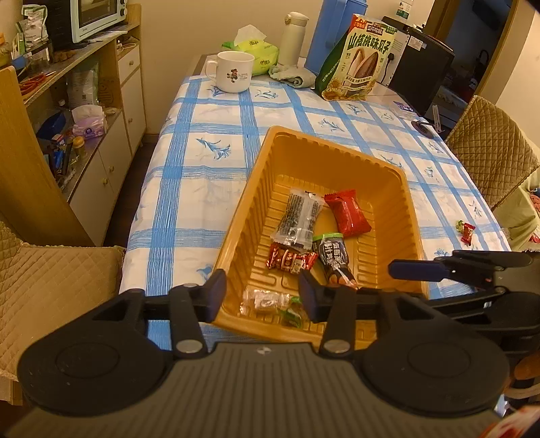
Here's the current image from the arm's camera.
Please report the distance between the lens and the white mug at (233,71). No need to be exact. 47 centimeters
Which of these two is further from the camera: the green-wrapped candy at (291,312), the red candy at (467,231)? the red candy
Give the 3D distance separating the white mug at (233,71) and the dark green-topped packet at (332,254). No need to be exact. 42 centimeters
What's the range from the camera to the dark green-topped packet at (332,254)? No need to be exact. 28 centimeters
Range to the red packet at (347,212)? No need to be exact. 31 centimeters
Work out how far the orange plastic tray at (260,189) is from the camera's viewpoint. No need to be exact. 27 centimeters
